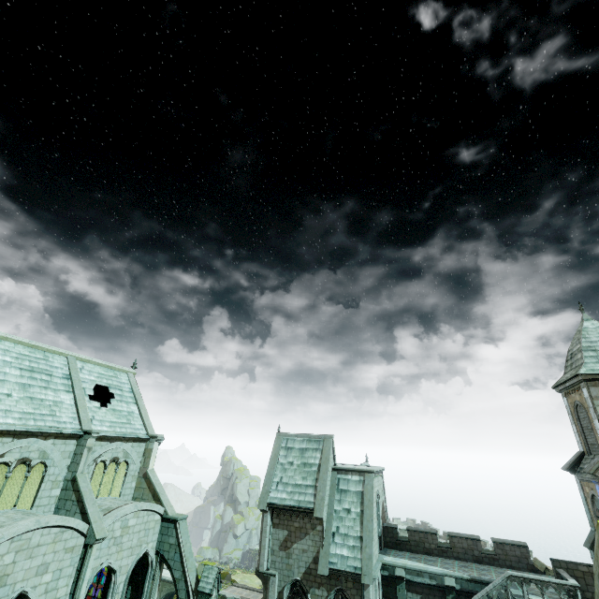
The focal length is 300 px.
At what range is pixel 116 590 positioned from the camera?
17969 millimetres

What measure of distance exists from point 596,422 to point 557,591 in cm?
1062

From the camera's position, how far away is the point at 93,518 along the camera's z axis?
56.9ft

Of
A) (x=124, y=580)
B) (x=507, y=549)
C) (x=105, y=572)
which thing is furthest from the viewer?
(x=105, y=572)

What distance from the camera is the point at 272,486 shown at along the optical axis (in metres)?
25.1

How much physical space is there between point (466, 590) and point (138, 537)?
22427 millimetres

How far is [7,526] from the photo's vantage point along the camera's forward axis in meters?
14.2

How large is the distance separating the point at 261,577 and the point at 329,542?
5918 millimetres

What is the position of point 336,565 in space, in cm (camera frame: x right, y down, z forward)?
(258, 1860, 2092)

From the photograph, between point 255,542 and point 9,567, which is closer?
point 9,567

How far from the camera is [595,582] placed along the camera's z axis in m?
5.00

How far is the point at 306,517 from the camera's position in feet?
76.0

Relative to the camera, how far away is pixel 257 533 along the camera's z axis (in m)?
76.1

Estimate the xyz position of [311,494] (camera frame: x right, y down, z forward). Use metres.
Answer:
(0.93, 15.43, 23.69)

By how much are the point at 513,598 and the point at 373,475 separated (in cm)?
1008

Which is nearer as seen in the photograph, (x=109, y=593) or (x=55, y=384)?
(x=109, y=593)

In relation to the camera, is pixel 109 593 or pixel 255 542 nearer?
pixel 109 593

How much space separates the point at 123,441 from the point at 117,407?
9.90 feet

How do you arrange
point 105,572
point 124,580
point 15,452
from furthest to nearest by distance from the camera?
point 105,572, point 124,580, point 15,452

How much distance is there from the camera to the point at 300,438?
2758 cm

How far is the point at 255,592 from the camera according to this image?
4566 centimetres

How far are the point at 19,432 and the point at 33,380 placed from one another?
4174mm

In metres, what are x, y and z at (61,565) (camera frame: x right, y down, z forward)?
(-12.47, 13.94, 15.68)
